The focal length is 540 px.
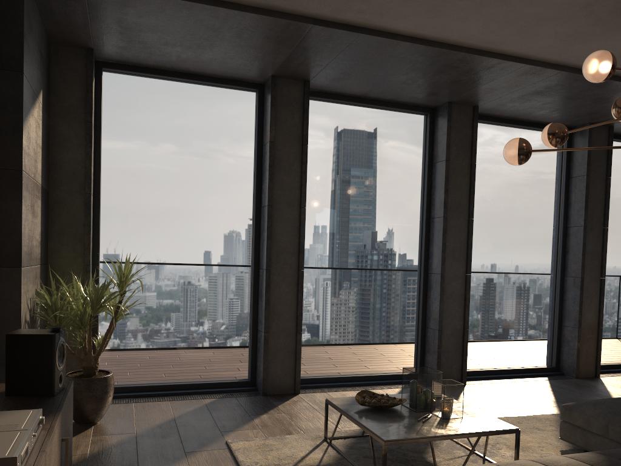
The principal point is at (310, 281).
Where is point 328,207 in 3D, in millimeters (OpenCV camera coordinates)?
(191, -775, 5541)

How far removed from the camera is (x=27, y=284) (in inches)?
140

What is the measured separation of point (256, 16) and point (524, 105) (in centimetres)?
325

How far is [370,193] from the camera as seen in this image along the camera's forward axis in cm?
569

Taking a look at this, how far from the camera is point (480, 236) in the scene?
6.17 metres

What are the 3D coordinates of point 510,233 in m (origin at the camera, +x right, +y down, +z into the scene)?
(2.36, -0.57, 6.31)

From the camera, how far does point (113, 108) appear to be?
482cm

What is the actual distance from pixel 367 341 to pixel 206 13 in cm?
349

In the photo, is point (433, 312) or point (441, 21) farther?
point (433, 312)

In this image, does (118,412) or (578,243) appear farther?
(578,243)

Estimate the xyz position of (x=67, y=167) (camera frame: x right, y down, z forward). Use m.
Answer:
(-2.03, -0.95, 4.47)

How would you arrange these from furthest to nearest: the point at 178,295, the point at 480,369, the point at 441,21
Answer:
the point at 480,369 → the point at 178,295 → the point at 441,21

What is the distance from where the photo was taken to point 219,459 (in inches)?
137

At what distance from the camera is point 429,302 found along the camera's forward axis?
19.3ft

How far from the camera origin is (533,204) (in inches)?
252

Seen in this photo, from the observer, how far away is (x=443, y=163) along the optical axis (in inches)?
223

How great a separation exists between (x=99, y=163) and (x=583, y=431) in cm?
443

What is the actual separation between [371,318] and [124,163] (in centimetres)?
291

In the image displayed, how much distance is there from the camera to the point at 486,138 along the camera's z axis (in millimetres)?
6131

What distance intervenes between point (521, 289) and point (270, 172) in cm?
339

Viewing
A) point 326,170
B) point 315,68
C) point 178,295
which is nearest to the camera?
point 315,68

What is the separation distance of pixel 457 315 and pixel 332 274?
1.45 m

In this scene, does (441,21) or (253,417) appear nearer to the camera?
(441,21)
